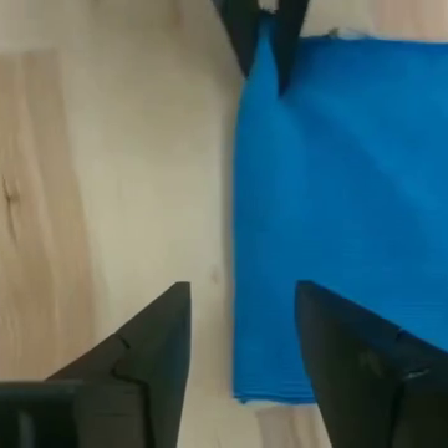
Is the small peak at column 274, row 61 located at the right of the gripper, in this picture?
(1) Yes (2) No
1
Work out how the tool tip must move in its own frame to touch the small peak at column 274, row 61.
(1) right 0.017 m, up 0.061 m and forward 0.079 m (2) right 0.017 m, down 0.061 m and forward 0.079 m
1
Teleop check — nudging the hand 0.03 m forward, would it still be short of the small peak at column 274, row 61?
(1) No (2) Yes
2
